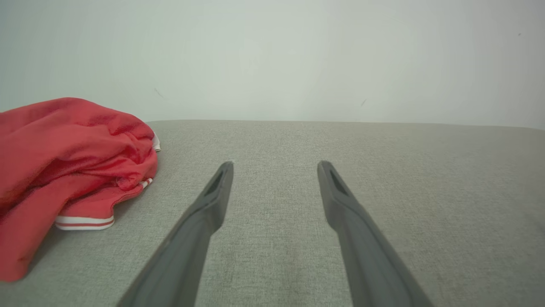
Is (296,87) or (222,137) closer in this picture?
(222,137)

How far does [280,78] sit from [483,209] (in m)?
0.49

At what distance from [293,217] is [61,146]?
0.773 feet

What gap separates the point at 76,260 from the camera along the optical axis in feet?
0.59

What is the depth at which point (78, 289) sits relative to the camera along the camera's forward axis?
0.535 feet

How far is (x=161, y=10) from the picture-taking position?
0.47m

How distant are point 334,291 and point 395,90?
57.8 cm

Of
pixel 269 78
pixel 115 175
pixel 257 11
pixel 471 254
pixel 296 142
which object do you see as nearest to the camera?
pixel 471 254

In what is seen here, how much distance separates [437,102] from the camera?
575 mm

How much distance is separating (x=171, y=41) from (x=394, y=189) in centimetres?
58.9

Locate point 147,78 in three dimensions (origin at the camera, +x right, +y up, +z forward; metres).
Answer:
(-0.348, 0.234, 0.553)

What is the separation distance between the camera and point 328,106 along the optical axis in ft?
1.94

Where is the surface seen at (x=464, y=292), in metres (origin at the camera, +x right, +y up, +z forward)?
(0.157, -0.106, 0.161)

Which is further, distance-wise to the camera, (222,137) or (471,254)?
(222,137)

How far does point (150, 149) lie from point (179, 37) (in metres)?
0.36

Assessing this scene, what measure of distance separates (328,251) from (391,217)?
0.267 feet

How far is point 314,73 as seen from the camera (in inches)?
21.48

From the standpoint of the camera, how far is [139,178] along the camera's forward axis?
0.774 ft

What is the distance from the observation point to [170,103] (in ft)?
1.94

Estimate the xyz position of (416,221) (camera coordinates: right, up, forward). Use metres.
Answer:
(0.148, -0.061, 0.212)

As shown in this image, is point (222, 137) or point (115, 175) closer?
point (115, 175)

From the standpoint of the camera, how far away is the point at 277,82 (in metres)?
0.56

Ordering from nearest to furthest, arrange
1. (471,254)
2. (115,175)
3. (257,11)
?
(471,254)
(115,175)
(257,11)
